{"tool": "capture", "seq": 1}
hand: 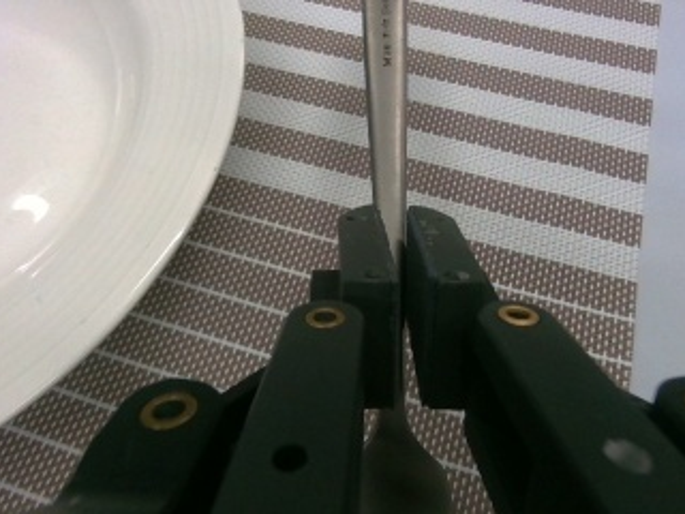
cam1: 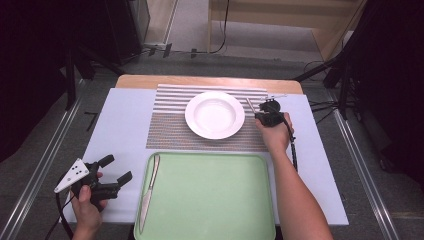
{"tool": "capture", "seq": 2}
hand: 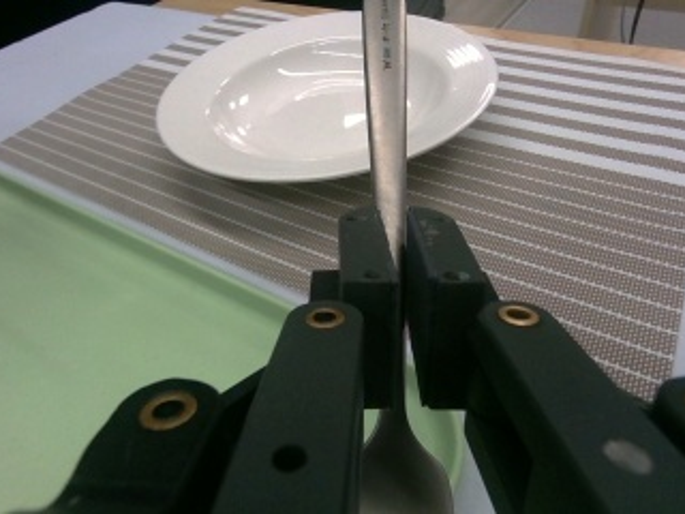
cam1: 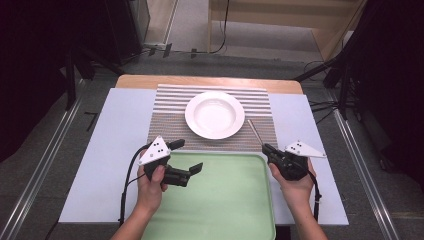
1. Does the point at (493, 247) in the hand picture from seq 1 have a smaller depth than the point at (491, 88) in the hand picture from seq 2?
yep
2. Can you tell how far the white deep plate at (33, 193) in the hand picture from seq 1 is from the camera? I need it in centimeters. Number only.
14.5
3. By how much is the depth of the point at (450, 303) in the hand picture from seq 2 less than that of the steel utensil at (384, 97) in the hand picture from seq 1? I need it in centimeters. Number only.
2.4
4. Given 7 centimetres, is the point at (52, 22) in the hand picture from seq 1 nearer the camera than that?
nope
